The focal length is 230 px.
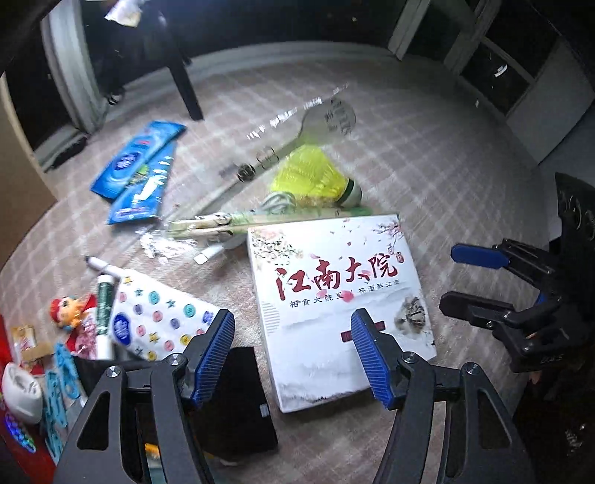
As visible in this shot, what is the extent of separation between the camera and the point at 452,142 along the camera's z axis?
0.319m

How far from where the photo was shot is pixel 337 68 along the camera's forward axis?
0.360 m

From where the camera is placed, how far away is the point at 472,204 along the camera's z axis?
25.5 centimetres

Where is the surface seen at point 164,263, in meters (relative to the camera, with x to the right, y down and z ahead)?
(-0.103, 0.010, 0.161)

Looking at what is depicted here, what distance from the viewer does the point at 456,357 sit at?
163 millimetres

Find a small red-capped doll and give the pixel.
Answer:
(70, 310)

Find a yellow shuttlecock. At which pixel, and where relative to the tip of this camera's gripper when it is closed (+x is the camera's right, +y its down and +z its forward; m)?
(315, 178), offset (0.018, -0.096, 0.056)

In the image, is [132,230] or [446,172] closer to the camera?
[132,230]

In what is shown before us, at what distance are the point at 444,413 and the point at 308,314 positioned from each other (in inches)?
6.97

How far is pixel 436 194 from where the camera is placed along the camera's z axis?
0.242 metres

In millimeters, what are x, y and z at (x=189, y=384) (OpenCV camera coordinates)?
(-35, 44, 61)

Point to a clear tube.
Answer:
(308, 126)

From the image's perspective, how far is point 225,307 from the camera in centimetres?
15.6

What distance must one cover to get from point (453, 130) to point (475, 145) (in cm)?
6.9

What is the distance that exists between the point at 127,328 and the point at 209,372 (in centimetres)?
8.2

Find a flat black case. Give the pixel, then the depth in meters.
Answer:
(241, 402), 0.126 meters

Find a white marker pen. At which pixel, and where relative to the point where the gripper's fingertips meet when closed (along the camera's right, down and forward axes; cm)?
(104,298), offset (-14.3, 0.0, -0.5)

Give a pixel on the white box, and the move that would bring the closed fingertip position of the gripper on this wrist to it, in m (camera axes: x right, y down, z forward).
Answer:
(334, 293), offset (0.025, -0.009, 0.005)

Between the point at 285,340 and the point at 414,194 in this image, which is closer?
the point at 285,340

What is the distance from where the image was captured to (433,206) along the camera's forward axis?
0.761ft

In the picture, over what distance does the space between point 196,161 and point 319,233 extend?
5.99 inches

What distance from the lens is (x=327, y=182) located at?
0.616 ft

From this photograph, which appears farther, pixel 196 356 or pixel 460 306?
pixel 460 306
